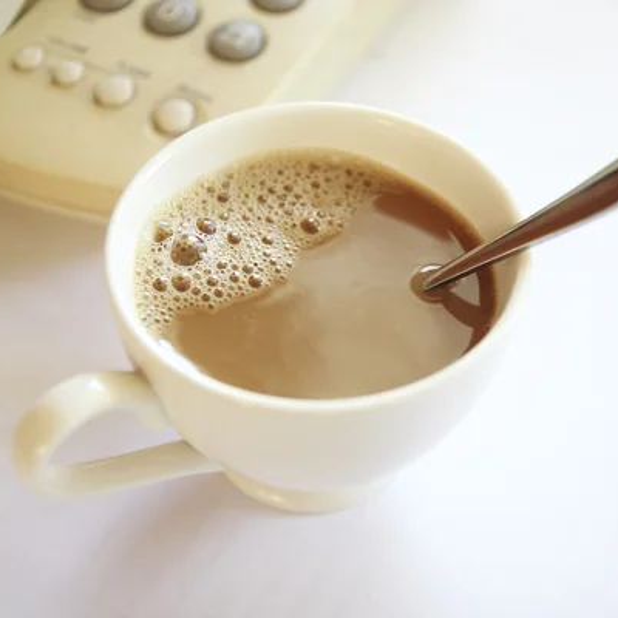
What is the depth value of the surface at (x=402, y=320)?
30.9 cm
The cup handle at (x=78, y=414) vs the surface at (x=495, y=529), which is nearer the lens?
the cup handle at (x=78, y=414)
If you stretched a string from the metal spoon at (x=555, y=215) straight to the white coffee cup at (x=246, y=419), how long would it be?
7.7 cm
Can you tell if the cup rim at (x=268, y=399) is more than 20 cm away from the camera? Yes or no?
yes
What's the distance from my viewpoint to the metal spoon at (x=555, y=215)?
28.2 cm
